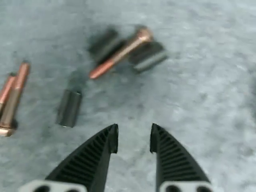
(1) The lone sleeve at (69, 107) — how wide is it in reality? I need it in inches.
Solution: 0.7 inches
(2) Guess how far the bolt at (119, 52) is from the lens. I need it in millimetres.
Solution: 177 millimetres
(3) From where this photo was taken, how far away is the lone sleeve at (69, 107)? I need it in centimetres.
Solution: 17.3 centimetres
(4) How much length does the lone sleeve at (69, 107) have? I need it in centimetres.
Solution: 3.6 centimetres
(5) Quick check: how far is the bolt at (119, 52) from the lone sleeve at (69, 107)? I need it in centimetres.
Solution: 7.3 centimetres
